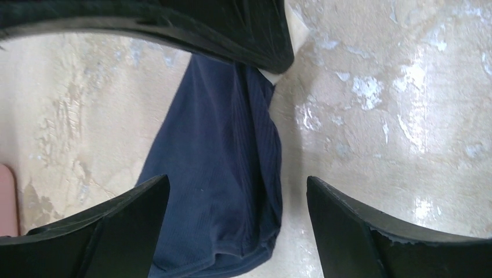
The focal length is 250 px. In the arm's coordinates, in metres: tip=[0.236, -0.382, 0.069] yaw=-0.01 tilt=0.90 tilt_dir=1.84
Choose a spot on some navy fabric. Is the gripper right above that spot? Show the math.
Navy fabric: at (216, 152)
Spot straight below the gripper: (263, 171)
Error right in the picture ≈ -0.036 m
Error up in the picture ≈ 0.016 m
Picture right, in the arm's axes = (cos(yaw), sin(yaw)) = (cos(-0.01), sin(-0.01)) = (1.000, -0.010)
Picture up, in the arm's axes = (-sin(yaw), cos(yaw)) = (0.010, 1.000)
Move = error right × picture right + error up × picture up = -0.036 × (1.000, -0.010) + 0.016 × (0.010, 1.000) = (-0.036, 0.016) m
Target = tip + move = (0.236, -0.382) + (-0.036, 0.016) = (0.200, -0.366) m
Distance to move = √((-0.036)² + 0.016²) = 0.039 m
Lined up (within 0.02 m)? 0.039 ≥ 0.02, so no
